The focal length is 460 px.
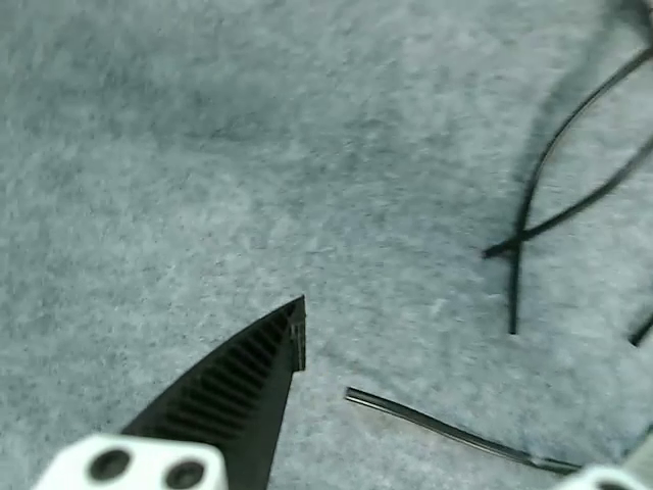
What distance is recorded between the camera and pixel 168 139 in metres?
0.199

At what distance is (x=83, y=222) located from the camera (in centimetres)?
20.8

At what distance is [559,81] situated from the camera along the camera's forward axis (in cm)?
18.2

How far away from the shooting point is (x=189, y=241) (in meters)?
0.205

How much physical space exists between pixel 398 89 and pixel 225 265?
4.14 inches

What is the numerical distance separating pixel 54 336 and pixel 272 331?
15.2 centimetres

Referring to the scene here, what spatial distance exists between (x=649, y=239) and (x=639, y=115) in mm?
50

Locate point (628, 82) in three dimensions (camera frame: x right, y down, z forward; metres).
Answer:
(0.118, -0.064, 0.180)

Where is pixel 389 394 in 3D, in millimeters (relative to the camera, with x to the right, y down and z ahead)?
(28, 67, 208)

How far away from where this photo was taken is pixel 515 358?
0.201 meters

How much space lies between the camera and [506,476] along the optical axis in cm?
21.0

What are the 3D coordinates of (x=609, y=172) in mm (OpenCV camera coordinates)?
(114, -30, 186)

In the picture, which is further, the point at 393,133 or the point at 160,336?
the point at 160,336

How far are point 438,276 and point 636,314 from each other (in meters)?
0.083

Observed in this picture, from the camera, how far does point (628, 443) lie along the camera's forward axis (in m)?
0.202

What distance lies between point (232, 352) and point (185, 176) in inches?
4.56

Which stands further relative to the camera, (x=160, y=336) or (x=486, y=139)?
(x=160, y=336)

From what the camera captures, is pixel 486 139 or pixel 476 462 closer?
pixel 486 139

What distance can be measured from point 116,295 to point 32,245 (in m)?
0.045

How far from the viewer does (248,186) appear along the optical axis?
199 mm

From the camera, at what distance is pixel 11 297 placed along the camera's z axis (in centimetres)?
21.7
